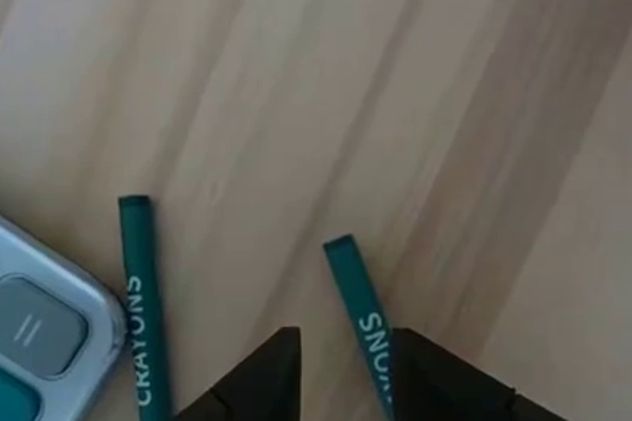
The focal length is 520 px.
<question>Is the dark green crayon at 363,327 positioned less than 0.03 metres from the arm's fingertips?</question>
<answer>yes</answer>
